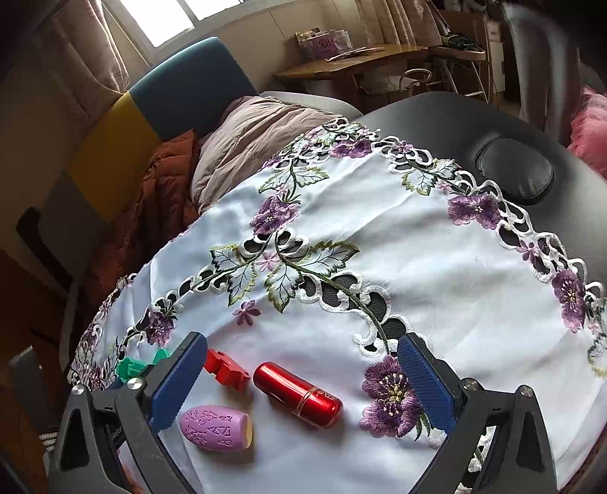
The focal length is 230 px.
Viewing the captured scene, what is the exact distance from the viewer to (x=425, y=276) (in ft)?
0.57

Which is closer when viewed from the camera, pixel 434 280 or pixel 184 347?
pixel 184 347

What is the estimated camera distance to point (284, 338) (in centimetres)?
19.5

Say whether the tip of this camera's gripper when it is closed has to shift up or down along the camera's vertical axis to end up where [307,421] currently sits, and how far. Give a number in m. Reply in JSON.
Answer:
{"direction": "down", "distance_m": 0.071}

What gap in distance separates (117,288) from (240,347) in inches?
14.33

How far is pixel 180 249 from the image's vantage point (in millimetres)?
325

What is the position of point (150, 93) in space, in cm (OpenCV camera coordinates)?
(-52.4, -59.5, 50.6)

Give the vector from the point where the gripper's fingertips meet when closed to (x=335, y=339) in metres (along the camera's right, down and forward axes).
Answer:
(0.025, 0.022, 0.049)

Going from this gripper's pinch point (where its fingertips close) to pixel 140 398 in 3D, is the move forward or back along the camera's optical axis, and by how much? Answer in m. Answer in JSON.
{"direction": "back", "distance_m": 0.073}

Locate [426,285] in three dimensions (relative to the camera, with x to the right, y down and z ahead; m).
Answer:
(0.101, 0.016, 0.170)

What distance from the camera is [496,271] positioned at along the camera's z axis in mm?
147

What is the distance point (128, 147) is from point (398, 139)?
835 millimetres

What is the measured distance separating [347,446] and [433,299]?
12.9 cm

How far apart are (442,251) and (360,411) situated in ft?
0.48

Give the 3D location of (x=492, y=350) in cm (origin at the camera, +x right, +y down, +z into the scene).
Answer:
(14.0, 6.2, 12.0)

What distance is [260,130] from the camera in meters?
0.42

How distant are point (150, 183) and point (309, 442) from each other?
2.046 ft

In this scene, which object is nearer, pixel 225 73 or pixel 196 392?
pixel 196 392

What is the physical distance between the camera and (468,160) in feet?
0.71

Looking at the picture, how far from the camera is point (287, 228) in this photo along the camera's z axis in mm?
257

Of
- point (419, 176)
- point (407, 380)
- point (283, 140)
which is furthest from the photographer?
point (283, 140)

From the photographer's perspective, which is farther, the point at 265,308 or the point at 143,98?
the point at 143,98

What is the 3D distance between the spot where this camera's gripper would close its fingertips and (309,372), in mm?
64

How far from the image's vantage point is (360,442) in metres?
0.13

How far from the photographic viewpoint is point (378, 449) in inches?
4.67

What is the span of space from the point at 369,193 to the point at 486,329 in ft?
0.60

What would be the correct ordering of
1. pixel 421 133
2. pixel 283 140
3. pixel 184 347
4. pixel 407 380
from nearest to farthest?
pixel 184 347 < pixel 407 380 < pixel 421 133 < pixel 283 140
